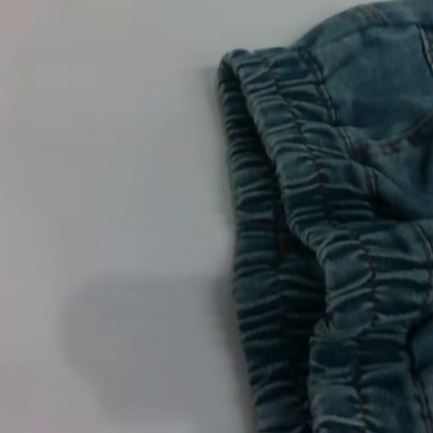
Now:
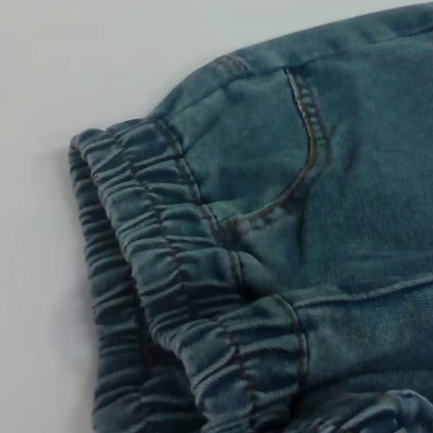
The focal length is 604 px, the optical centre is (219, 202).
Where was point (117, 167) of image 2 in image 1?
[265, 82]
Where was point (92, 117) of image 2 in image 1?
[240, 41]
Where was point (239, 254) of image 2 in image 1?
[372, 169]
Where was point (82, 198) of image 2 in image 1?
[229, 107]
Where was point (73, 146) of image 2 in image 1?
[225, 62]
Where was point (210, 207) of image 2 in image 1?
[344, 129]
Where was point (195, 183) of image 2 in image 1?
[331, 107]
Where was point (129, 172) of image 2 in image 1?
[275, 88]
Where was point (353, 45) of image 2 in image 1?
out of view
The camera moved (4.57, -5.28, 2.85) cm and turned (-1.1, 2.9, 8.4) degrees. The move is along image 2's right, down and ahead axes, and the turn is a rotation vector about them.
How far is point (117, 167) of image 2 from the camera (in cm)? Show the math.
Same point in image 1: (265, 82)
Lens distortion: small
Without the rotation = (265, 82) rotated by (1.1, -2.9, -8.4) degrees = (216, 67)
Shift in y = 67 − 167 = -100 px
Pixels from centre = 67 − 202 = -135 px
Depth = (focal length × move down − pixels from centre × move ahead) ÷ shift = (604 × (-5.28) − (-135) × 2.85) ÷ (-100) = (-3189.12 − (-384.75)) ÷ (-100) = -2804.37 ÷ (-100) = 28.0 cm
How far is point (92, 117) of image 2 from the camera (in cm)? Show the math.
Same point in image 1: (240, 41)
Lens distortion: small
Without the rotation = (240, 41) rotated by (1.1, -2.9, -8.4) degrees = (185, 29)
Shift in x = 185 − 92 = 93 px
Pixels from centre = 185 − 219 = -34 px
Depth = (focal length × move right − pixels from centre × move ahead) ÷ shift = (604 × 4.57 − (-34) × 2.85) ÷ 93 = (2760.28 − (-96.9)) ÷ 93 = 2857.18 ÷ 93 = 30.7 cm
